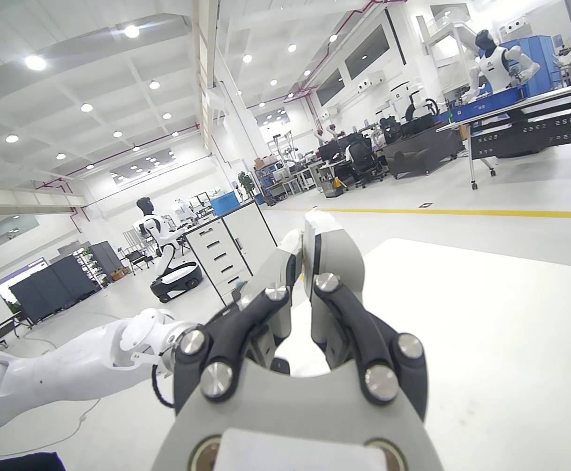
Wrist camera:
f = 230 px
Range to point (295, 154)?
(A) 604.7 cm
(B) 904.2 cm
A
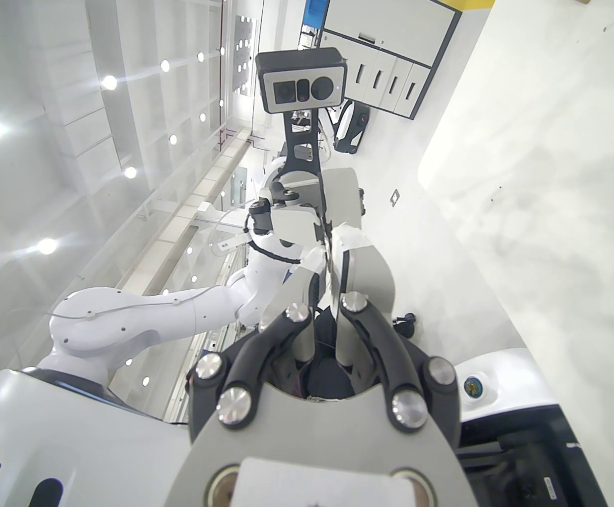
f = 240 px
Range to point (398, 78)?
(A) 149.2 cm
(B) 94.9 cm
A
